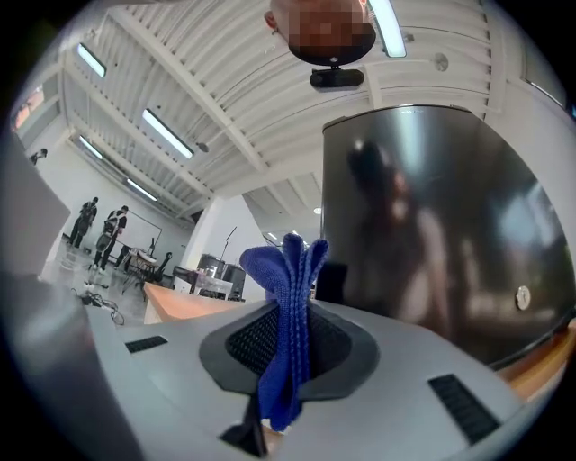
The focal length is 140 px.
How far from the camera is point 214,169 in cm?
270.8

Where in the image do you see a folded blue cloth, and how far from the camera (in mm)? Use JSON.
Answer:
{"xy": [291, 315], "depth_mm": 85}

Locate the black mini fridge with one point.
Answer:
[432, 225]

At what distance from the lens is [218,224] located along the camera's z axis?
2.982 m

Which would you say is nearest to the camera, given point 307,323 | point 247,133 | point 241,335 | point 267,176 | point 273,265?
point 241,335

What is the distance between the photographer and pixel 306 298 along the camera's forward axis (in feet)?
0.296

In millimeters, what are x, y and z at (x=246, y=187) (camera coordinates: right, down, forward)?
(-958, -943, 2652)

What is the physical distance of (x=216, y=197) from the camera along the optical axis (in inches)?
116.68

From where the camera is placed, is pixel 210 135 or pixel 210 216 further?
pixel 210 216

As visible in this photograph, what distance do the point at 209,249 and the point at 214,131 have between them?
7.847 feet

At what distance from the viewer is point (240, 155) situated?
7.554 feet

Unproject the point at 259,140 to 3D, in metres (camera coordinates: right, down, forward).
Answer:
(-0.546, -1.541, 1.977)

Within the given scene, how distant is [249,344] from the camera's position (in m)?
0.062

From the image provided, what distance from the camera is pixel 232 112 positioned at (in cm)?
152.6

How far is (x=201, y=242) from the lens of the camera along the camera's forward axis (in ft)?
8.706

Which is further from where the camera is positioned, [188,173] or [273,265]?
[188,173]

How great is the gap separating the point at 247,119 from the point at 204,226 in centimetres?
230.5

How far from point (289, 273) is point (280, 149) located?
8.238ft

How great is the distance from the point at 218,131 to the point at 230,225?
213.4 centimetres
